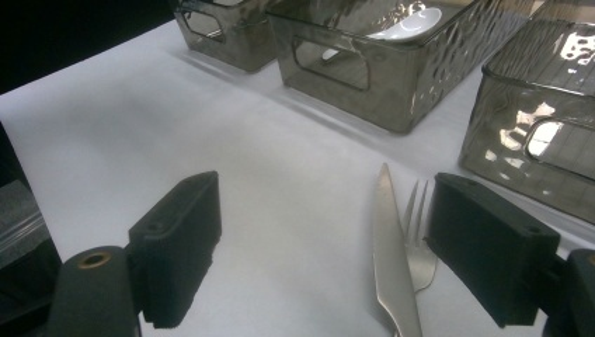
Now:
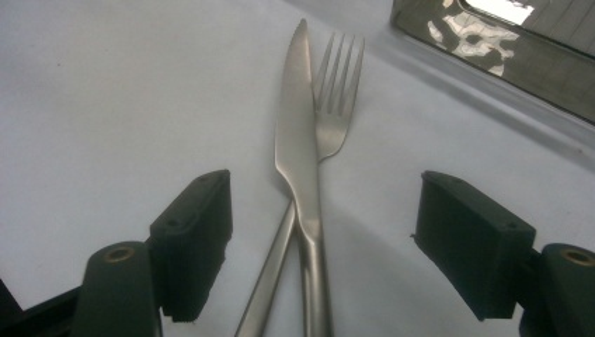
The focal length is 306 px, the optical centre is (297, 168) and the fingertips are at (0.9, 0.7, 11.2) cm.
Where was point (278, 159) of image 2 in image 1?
[380, 292]
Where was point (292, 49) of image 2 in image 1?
[379, 190]
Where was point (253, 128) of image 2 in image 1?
[348, 258]
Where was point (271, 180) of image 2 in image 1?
[373, 314]
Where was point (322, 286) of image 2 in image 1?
out of view
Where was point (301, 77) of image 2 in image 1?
[389, 215]
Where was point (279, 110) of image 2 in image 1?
[375, 244]
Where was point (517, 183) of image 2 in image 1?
out of view
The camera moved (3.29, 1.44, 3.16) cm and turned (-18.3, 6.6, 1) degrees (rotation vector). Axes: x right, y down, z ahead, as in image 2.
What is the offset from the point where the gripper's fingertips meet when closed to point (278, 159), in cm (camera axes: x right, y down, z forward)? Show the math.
Match in image 1: (380, 292)
Lens distortion: small
Corrected for the turn = (380, 292) rotated by (18.3, -6.6, -1) degrees = (340, 185)
Disparity in x = 340 - 278 = 62 px
Pixels from centre = 340 - 297 = 43 px
Depth = (focal length × move right - pixels from centre × move ahead) / disparity = (306 × 3.29 - 43 × 3.16) / 62 = (1006.74 - 135.88) / 62 = 870.86 / 62 = 14.0 cm
Right of the camera = (x - centre x) × depth / focal length = (278 - 297) × 14.0 / 306 = -0.9 cm
Down from the camera = (y - centre y) × depth / focal length = (159 - 168) × 14.0 / 306 = -0.4 cm
From the fingertips = (right, down, depth) - fingertips = (-0.9, -0.4, 14.0) - (0.9, 0.7, 11.2) = (-1.8, -1.1, 2.8) cm
If I closed now, would that point be between the fingertips? no
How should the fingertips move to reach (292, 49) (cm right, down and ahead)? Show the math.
Match in image 1: (379, 190)
Lens distortion: small
Corrected for the turn = (379, 190) rotated by (18.3, -6.6, -1) degrees = (343, 90)
Disparity in x = 343 - 292 = 51 px
Pixels from centre = 343 - 297 = 46 px
Depth = (focal length × move right - pixels from centre × move ahead) / disparity = (306 × 3.29 - 46 × 3.16) / 51 = (1006.74 - 145.36) / 51 = 861.38 / 51 = 16.9 cm
Right of the camera = (x - centre x) × depth / focal length = (292 - 297) × 16.9 / 306 = -0.3 cm
Down from the camera = (y - centre y) × depth / focal length = (49 - 168) × 16.9 / 306 = -6.6 cm
From the fingertips = (right, down, depth) - fingertips = (-0.3, -6.6, 16.9) - (0.9, 0.7, 11.2) = (-1.2, -7.3, 5.7) cm
If I closed now, would that point be between the fingertips? no
